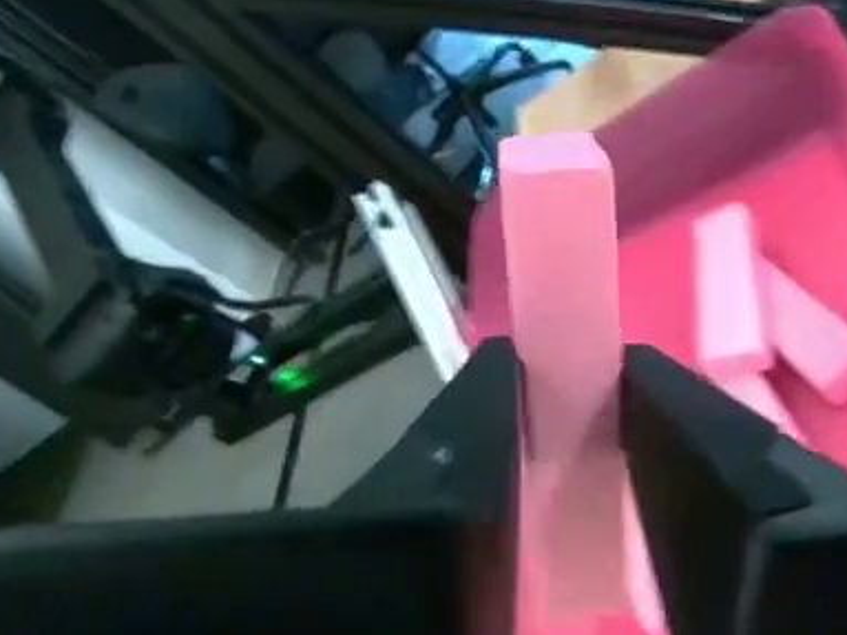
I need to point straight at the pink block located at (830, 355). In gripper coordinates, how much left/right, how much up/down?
right: 99 mm, down: 71 mm
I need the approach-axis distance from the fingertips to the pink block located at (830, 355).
around 132 mm
